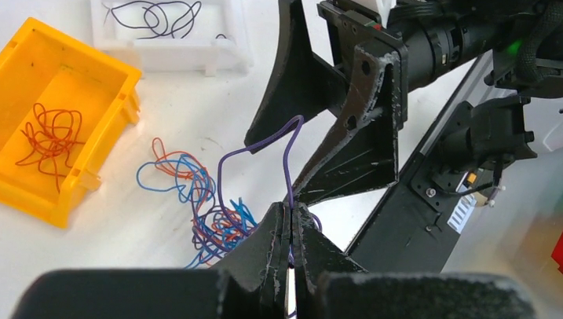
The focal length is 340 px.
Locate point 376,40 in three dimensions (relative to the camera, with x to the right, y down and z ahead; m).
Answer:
(0.049, -0.061, 0.175)

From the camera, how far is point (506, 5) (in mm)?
198

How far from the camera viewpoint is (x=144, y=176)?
41.6 centimetres

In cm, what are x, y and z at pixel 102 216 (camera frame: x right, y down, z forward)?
(-20.4, 6.5, 39.5)

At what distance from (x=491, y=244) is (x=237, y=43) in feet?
1.588

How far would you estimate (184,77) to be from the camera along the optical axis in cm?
45.7

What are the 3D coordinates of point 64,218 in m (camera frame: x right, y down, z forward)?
(-0.217, 0.060, 0.347)

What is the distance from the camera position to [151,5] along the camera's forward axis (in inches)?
18.29

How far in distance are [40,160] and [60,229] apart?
78 mm

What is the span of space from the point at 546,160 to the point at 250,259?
0.691 meters

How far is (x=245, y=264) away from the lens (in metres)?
0.080

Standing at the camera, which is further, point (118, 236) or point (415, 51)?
point (118, 236)

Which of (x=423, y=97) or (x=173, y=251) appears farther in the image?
(x=423, y=97)

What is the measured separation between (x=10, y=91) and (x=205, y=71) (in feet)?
0.689

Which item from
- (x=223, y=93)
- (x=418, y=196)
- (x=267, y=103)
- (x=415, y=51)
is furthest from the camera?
(x=418, y=196)

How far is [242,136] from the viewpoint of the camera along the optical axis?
1.502 ft

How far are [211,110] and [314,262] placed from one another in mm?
398

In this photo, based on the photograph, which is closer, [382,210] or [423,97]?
[382,210]

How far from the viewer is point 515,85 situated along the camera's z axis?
0.235m

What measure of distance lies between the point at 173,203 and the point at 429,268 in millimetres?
366

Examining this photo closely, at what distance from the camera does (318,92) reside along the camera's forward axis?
0.282 m

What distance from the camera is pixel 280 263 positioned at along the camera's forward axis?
84mm

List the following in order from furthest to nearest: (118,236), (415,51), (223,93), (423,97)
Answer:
(423,97) > (223,93) > (118,236) > (415,51)
